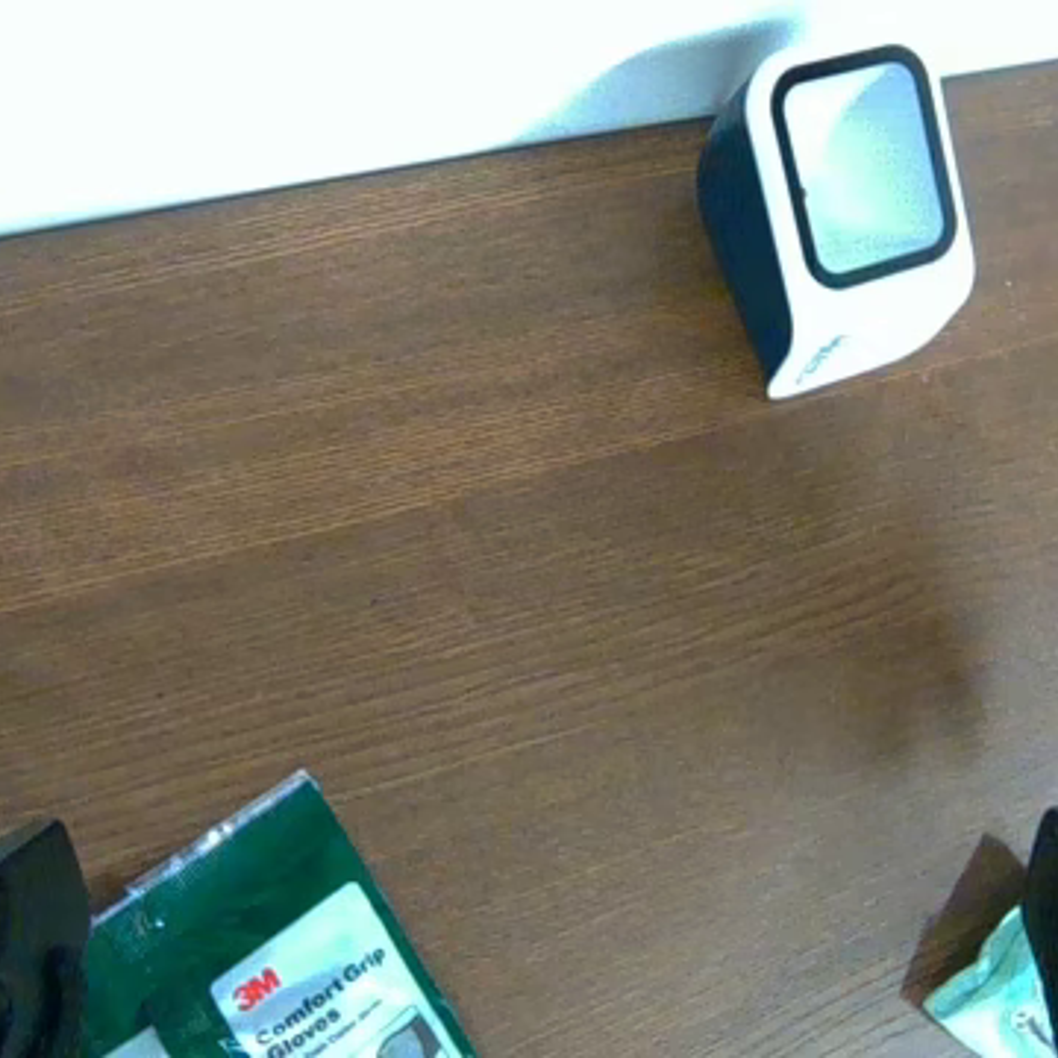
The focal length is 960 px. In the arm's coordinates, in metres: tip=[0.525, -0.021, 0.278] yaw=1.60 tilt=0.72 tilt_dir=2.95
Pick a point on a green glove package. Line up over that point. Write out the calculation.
Green glove package: pixel (248, 959)
Going straight down, the gripper lands at: (422, 789)
Offset right in the picture: about -0.060 m
Offset up in the picture: about -0.058 m
Picture right, in the arm's axes = (cos(yaw), sin(yaw)) = (cos(1.60), sin(1.60)) = (-0.029, 1.000)
Picture up, in the arm's axes = (-sin(yaw), cos(yaw)) = (-1.000, -0.029)
Move = offset right * picture right + offset up * picture up = -0.060 * (-0.029, 1.000) + (-0.058) * (-1.000, -0.029) = (0.060, -0.058) m
New position = tip + move = (0.525, -0.021) + (0.060, -0.058) = (0.585, -0.079) m
Length of the move = sqrt(0.060^2 + (-0.058)^2) = 0.083 m
Lined up before the move (within 0.02 m)? 0.083 >= 0.02, so no
